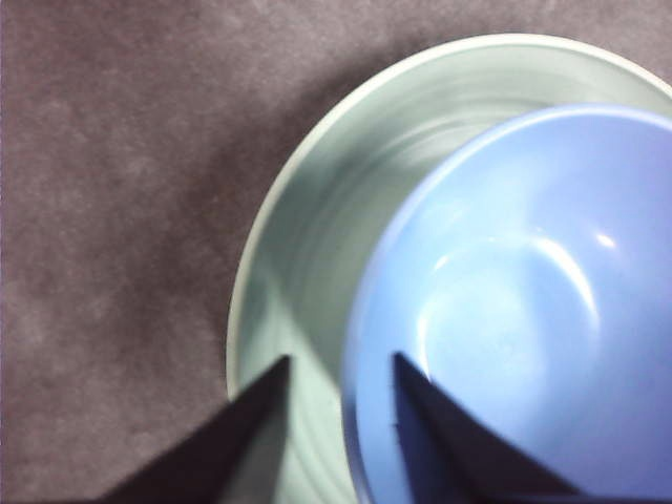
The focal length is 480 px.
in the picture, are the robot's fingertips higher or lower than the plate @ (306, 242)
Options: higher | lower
lower
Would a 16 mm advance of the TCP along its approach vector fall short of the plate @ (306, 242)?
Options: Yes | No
Yes
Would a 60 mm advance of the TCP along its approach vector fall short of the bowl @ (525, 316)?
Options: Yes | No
No
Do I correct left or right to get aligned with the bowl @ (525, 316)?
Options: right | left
right
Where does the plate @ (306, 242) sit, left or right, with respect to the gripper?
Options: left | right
left
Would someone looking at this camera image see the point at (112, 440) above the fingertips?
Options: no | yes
no
